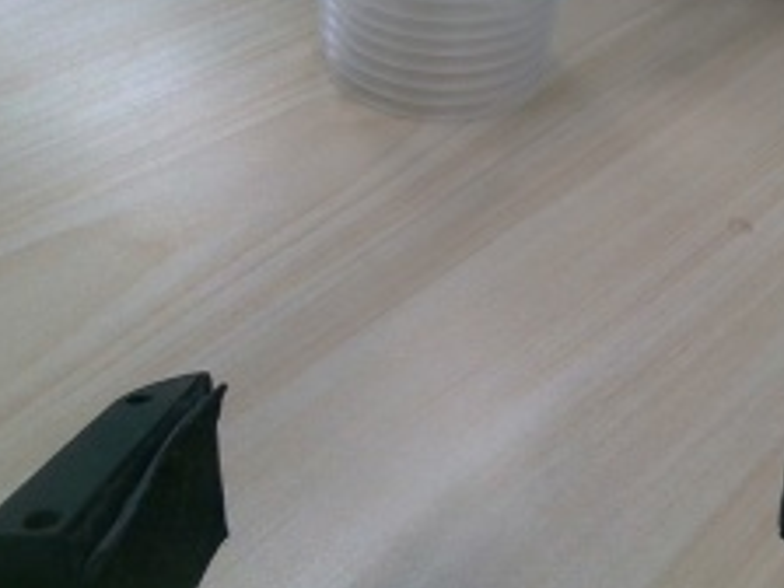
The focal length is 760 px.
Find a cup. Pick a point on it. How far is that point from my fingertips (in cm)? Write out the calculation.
Where the fingertips would meet: pixel (492, 418), depth ≈ 11.4 cm
Cup: pixel (435, 12), depth ≈ 19.5 cm
Ahead = object depth - fingertip depth = 19.5 - 11.4 = 8.1 cm
Right of the fingertips ≈ -0.7 cm
Down from the fingertips ≈ -9.9 cm
Distance = sqrt(ahead^2 + right^2 + down^2) = sqrt(8.1^2 + (-0.7)^2 + (-9.9)^2) = 12.8 cm
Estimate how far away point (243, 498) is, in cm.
15.2
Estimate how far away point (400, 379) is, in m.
0.170
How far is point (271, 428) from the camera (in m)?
0.161
